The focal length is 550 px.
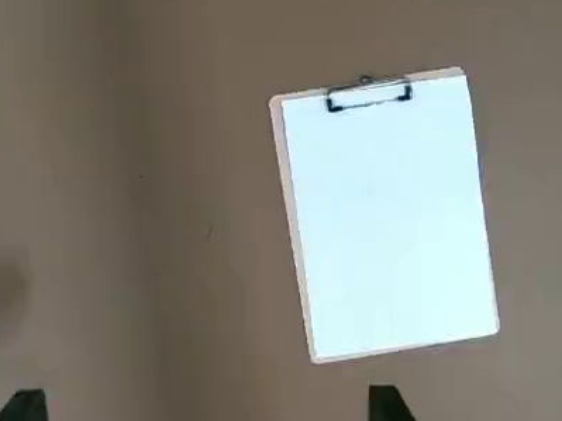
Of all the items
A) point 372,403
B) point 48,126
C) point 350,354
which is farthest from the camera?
point 350,354

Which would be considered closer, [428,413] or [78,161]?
[78,161]

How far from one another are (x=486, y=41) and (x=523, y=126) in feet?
0.345

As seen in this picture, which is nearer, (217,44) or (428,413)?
(217,44)

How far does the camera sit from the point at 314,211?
0.626m

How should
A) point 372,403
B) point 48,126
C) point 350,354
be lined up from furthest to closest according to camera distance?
1. point 350,354
2. point 48,126
3. point 372,403

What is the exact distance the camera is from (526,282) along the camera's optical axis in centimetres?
65.0

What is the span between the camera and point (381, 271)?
25.03 inches

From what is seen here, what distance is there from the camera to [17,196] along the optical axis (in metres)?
0.601

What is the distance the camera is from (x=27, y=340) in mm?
610

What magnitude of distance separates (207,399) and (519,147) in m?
0.461

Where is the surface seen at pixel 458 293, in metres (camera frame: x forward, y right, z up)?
(0.645, 0.203, -0.096)

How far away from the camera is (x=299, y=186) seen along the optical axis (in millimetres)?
623

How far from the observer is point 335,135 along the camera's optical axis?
622 mm

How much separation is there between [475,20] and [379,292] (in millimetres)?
328

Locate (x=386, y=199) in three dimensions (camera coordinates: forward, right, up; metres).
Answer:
(0.631, 0.119, 0.013)

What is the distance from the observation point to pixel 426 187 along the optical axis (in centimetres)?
63.3

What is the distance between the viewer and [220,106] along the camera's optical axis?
2.010 ft

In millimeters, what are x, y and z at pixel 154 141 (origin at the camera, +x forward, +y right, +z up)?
(609, -144, 78)

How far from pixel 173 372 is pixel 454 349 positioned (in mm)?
325

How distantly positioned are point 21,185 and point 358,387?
0.452m

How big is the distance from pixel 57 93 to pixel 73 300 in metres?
0.237
